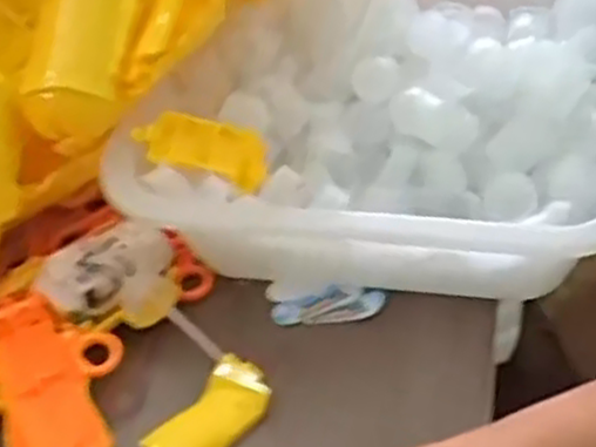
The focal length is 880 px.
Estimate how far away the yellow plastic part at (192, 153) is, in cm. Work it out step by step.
Edges: (135, 129), (267, 172)
Physical size ≈ 8.0 cm
Apparent size = √((267 − 135)² + (172 − 129)²) = 139 px
Distance = focal length × physical size ÷ apparent size = 880 × 8.0 ÷ 139 = 50.6 cm
